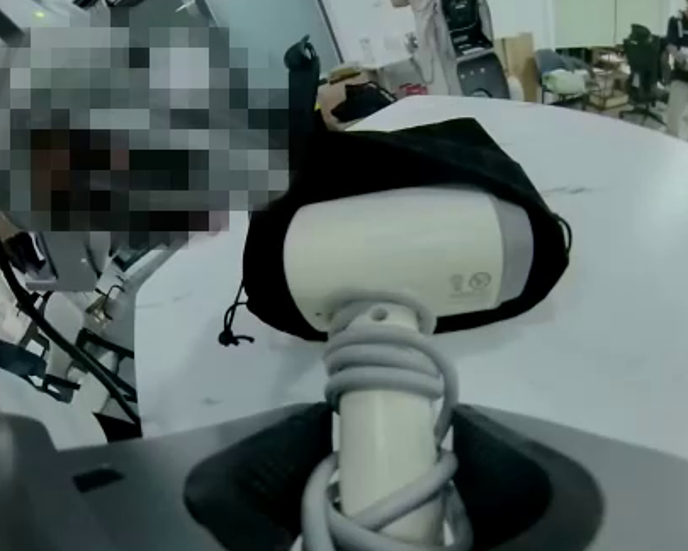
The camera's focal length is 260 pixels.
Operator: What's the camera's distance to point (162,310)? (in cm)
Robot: 32.1 cm.
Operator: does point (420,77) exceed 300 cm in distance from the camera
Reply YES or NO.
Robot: NO.
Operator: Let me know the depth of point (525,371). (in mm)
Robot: 117 mm.
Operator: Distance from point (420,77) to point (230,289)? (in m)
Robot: 2.188 m.
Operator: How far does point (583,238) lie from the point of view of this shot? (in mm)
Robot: 146 mm.
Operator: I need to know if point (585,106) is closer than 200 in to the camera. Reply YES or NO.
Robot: YES.
